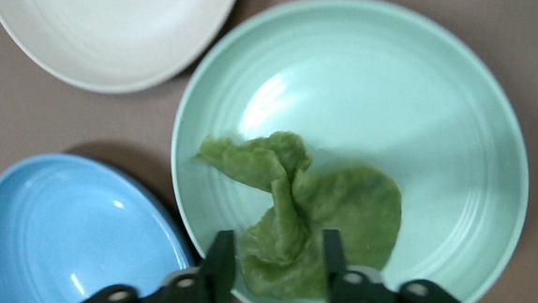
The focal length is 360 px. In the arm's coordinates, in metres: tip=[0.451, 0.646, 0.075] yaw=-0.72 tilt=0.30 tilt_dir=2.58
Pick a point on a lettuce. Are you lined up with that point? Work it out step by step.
Lettuce: pixel (300, 220)
Going straight down, the gripper lands at: (304, 208)
Offset right in the picture ≈ -0.003 m
Offset up in the picture ≈ -0.008 m
Picture right, in the arm's axes = (cos(yaw), sin(yaw)) = (cos(-0.72), sin(-0.72)) = (0.752, -0.659)
Picture up, in the arm's axes = (-sin(yaw), cos(yaw)) = (0.659, 0.752)
Move = offset right * picture right + offset up * picture up = -0.003 * (0.752, -0.659) + (-0.008) * (0.659, 0.752) = (-0.008, -0.004) m
Target = tip + move = (0.451, 0.646) + (-0.008, -0.004) = (0.443, 0.642) m
Distance to move = sqrt((-0.008)^2 + (-0.004)^2) = 0.009 m
Lined up (within 0.02 m)? 0.009 < 0.02, so yes
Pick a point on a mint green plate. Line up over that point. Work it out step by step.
Mint green plate: pixel (440, 104)
Going straight down, the gripper lands at: (304, 208)
Offset right in the picture ≈ 0.071 m
Offset up in the picture ≈ 0.060 m
Picture right, in the arm's axes = (cos(yaw), sin(yaw)) = (cos(-0.72), sin(-0.72)) = (0.752, -0.659)
Picture up, in the arm's axes = (-sin(yaw), cos(yaw)) = (0.659, 0.752)
Move = offset right * picture right + offset up * picture up = 0.071 * (0.752, -0.659) + 0.060 * (0.659, 0.752) = (0.093, -0.002) m
Target = tip + move = (0.451, 0.646) + (0.093, -0.002) = (0.544, 0.644) m
Distance to move = sqrt(0.093^2 + (-0.002)^2) = 0.093 m
Lined up already (within 0.02 m)? 0.093 >= 0.02, so no
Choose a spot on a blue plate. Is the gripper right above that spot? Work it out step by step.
Blue plate: pixel (66, 227)
Going straight down, the gripper lands at: (304, 208)
Offset right in the picture ≈ -0.205 m
Offset up in the picture ≈ -0.048 m
Picture right, in the arm's axes = (cos(yaw), sin(yaw)) = (cos(-0.72), sin(-0.72)) = (0.752, -0.659)
Picture up, in the arm's axes = (-sin(yaw), cos(yaw)) = (0.659, 0.752)
Move = offset right * picture right + offset up * picture up = -0.205 * (0.752, -0.659) + (-0.048) * (0.659, 0.752) = (-0.186, 0.099) m
Target = tip + move = (0.451, 0.646) + (-0.186, 0.099) = (0.265, 0.745) m
Distance to move = sqrt((-0.186)^2 + 0.099^2) = 0.211 m
Lined up (within 0.02 m)? 0.211 >= 0.02, so no
